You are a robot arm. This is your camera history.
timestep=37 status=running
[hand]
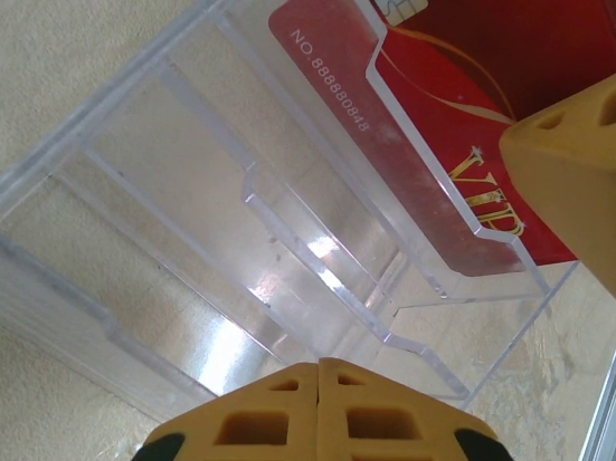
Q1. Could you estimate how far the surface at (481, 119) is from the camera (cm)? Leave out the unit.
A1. 8.9

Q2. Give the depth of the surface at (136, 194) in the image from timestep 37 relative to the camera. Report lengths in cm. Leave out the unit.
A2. 11.1

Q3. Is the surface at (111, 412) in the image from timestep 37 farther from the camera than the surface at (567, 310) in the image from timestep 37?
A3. no

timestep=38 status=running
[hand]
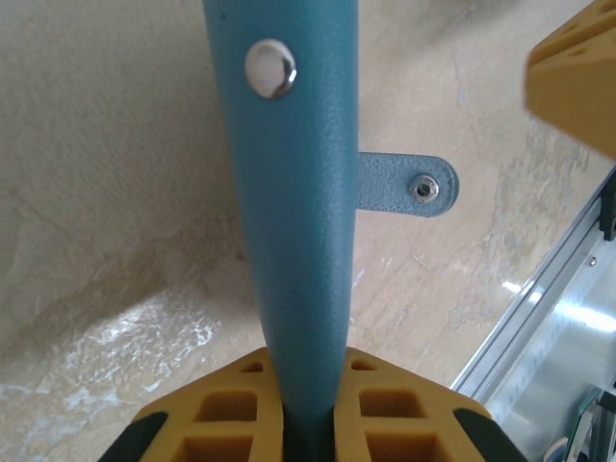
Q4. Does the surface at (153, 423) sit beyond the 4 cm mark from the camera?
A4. yes

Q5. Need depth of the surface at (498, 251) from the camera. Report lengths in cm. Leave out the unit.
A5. 24.3

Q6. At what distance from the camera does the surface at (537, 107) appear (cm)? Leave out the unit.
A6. 12.4

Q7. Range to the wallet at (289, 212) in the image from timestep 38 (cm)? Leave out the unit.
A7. 4.9

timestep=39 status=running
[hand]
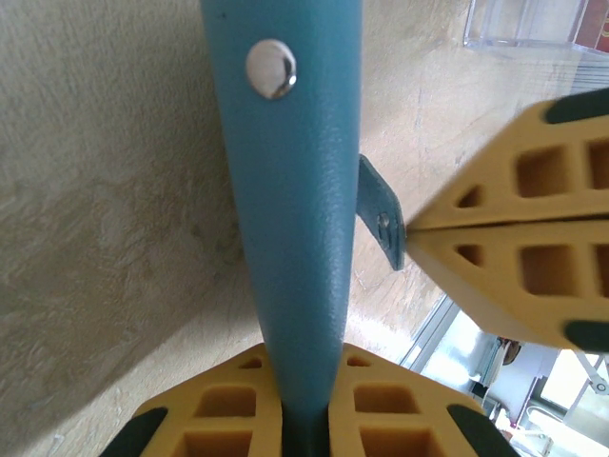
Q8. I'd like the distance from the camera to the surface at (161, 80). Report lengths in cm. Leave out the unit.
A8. 7.6

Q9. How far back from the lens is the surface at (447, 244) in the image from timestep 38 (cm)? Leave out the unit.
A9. 20.0

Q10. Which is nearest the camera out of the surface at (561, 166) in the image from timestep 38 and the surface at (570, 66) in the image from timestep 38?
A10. surface at (570, 66) in the image from timestep 38

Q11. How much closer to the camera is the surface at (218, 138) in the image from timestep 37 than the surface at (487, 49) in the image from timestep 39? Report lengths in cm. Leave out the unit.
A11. 9.8

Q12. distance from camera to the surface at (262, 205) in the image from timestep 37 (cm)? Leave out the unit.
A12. 12.9

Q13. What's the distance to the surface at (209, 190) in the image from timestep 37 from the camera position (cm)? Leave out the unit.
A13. 12.1

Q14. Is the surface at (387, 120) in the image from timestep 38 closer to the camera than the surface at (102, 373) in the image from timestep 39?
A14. no

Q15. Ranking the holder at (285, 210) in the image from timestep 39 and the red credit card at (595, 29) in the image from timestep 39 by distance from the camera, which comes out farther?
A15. red credit card

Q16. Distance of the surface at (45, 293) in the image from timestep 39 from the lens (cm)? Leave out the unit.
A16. 7.1

